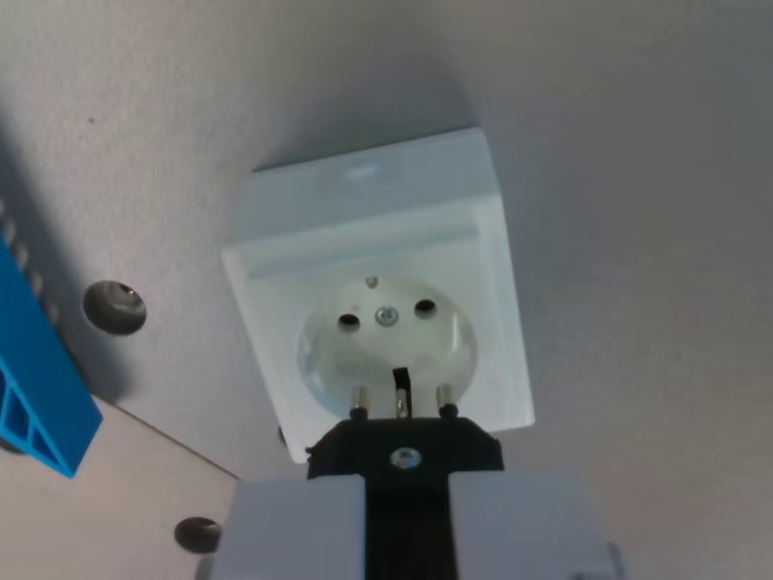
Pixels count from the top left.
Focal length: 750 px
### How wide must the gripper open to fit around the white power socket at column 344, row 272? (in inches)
2.3 inches

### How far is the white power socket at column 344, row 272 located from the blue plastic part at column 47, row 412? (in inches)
3.8 inches

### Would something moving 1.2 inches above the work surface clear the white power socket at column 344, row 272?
nope

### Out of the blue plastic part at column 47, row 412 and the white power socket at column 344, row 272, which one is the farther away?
the blue plastic part

